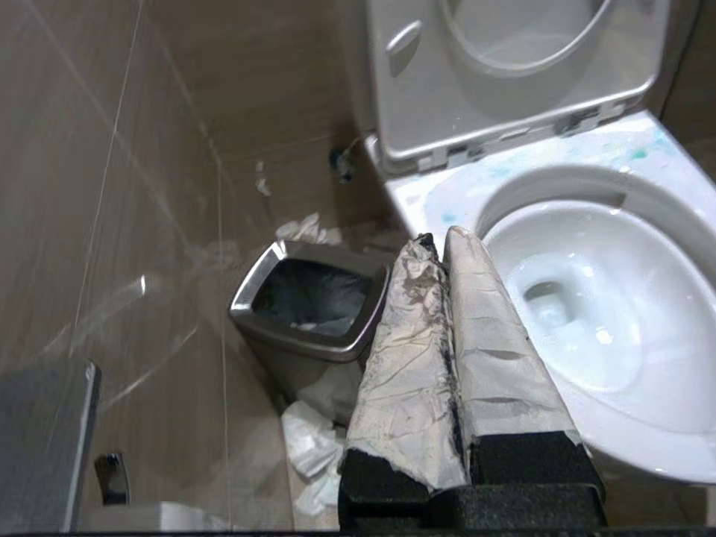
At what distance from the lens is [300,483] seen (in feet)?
2.845

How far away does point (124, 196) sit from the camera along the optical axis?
0.543 meters

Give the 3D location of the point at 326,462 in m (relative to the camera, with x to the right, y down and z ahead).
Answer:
(-0.054, 0.337, 0.847)

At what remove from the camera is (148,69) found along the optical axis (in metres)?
0.724

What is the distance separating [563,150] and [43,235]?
0.613 meters

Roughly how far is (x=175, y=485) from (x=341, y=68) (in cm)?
77.0

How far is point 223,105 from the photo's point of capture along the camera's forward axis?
3.108 ft

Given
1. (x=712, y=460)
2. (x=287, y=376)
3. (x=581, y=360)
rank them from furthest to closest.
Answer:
1. (x=287, y=376)
2. (x=581, y=360)
3. (x=712, y=460)

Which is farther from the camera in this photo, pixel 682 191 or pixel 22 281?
pixel 682 191

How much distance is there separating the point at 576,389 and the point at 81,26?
637 millimetres

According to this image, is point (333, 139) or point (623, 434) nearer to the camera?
point (623, 434)

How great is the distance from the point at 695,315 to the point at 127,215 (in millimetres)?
677

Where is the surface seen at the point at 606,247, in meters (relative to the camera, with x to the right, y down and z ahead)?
(0.369, -0.032, 0.694)

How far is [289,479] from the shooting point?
2.872 feet

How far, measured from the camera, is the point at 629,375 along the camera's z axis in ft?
1.984

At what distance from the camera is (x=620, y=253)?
0.681 m

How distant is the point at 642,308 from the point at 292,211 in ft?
2.600

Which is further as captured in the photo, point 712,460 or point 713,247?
point 713,247

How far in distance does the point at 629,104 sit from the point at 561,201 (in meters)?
0.167

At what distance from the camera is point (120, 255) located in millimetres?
504

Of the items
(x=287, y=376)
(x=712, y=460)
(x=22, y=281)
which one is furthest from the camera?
(x=287, y=376)

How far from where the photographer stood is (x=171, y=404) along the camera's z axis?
1.731ft

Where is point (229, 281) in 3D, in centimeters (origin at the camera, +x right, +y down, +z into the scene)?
(-21.9, 2.2, 85.4)
